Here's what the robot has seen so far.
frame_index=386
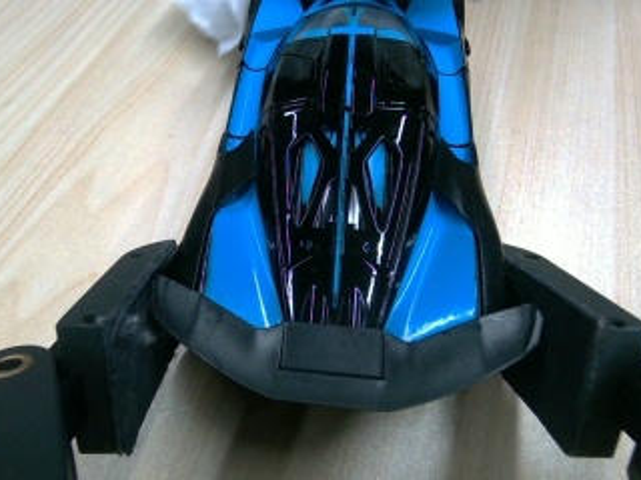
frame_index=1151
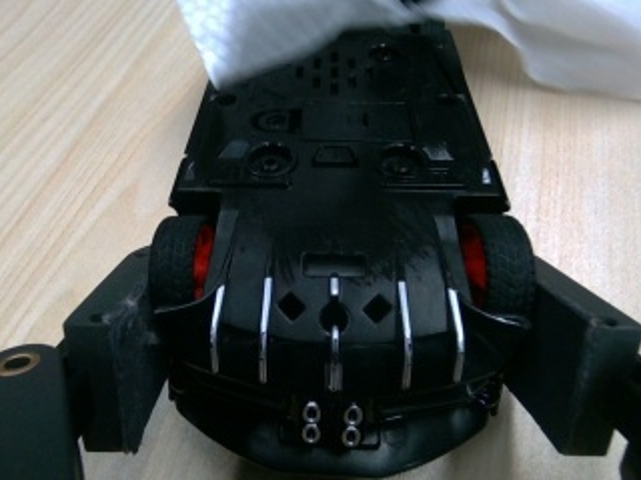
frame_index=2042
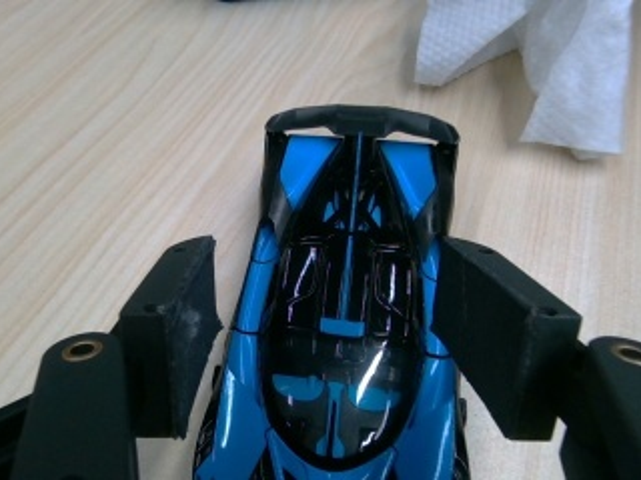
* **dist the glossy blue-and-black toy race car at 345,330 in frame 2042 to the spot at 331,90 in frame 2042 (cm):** 15.4
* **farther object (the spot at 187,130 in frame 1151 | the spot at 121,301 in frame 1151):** spot at 187,130 in frame 1151
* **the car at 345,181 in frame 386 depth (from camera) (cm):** 8.1
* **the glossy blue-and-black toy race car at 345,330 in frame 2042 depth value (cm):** 10.0
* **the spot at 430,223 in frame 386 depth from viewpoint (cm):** 8.0
